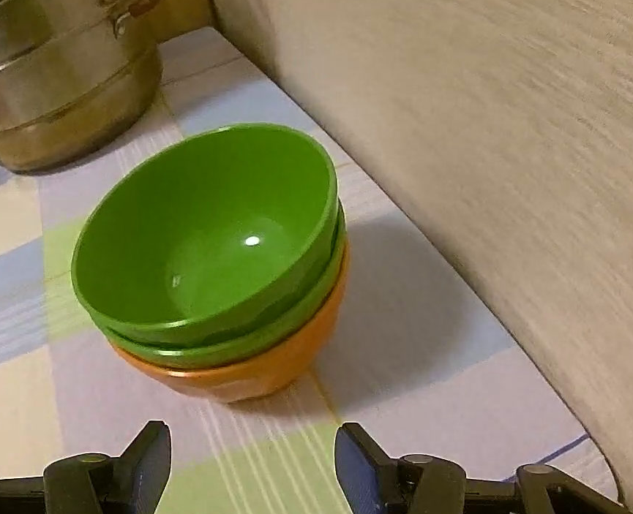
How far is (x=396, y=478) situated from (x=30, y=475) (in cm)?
32.7

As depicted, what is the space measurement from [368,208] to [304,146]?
0.158 metres

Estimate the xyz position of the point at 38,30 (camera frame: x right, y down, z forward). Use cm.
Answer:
(-27.2, -23.8, 46.9)

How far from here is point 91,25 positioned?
50.2 centimetres

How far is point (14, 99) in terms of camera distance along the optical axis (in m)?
0.506

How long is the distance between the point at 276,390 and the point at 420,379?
92 mm

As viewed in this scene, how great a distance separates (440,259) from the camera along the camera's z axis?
40.0cm

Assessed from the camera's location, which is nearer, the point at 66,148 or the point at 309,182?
the point at 309,182

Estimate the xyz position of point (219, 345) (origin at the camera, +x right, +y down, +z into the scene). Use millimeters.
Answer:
(-46, 42, 257)

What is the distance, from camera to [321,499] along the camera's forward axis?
0.285 m

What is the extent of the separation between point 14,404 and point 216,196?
22.5cm

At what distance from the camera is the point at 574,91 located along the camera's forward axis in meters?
0.217

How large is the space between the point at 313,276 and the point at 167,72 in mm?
558

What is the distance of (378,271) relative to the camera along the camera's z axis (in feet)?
1.314

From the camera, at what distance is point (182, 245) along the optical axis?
0.353 metres

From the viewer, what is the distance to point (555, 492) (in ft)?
0.266

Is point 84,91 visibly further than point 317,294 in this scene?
Yes

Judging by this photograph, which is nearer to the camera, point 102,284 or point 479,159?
point 102,284

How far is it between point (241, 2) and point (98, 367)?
0.503m

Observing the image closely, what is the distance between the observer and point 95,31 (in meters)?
0.510

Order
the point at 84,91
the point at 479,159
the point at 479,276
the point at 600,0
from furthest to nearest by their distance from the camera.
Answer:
1. the point at 84,91
2. the point at 479,276
3. the point at 479,159
4. the point at 600,0

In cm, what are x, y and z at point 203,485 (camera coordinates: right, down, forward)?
(-6.5, 13.6, 30.2)

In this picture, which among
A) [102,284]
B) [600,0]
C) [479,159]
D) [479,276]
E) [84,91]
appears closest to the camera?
[600,0]
